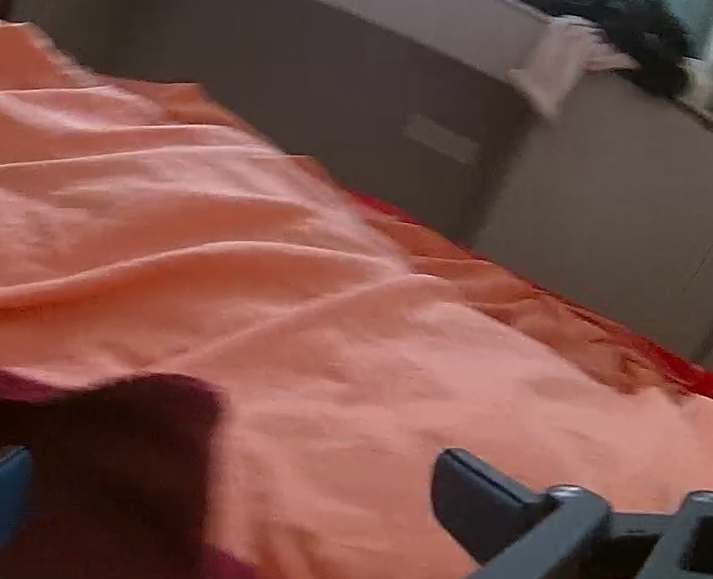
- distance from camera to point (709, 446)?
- around 409 mm
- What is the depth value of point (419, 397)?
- around 334 mm
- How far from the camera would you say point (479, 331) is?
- around 478 mm
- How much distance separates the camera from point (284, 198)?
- around 493 mm
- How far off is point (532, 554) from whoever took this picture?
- around 77 mm
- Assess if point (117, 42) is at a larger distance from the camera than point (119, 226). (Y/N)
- Y
